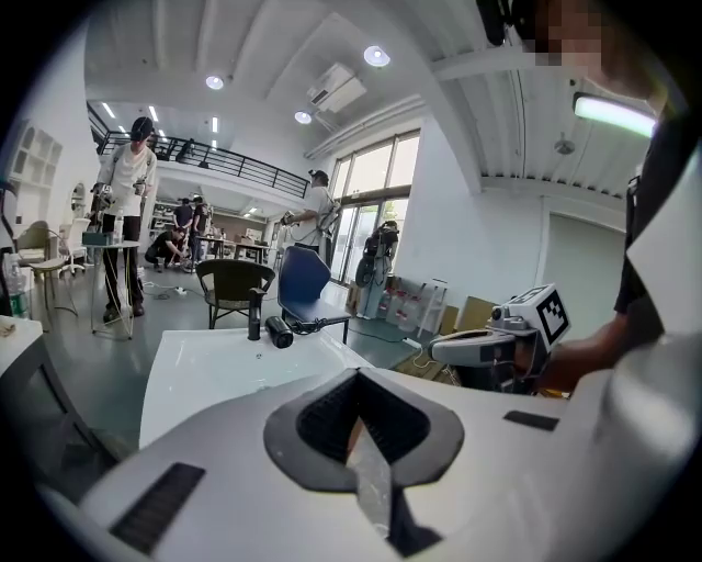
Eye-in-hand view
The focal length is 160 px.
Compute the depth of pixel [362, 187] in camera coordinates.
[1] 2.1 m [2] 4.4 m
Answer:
[2]
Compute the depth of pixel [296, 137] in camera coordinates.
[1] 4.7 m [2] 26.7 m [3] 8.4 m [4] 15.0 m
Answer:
[1]
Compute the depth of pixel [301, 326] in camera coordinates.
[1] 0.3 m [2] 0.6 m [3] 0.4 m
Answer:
[2]
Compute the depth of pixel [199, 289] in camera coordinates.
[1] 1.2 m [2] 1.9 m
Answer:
[2]
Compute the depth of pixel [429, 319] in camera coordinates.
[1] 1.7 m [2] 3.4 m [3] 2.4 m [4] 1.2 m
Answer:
[3]
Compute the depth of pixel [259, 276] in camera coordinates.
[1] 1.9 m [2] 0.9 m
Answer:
[2]
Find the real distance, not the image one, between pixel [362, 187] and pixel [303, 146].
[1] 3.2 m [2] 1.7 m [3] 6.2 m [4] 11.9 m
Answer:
[1]
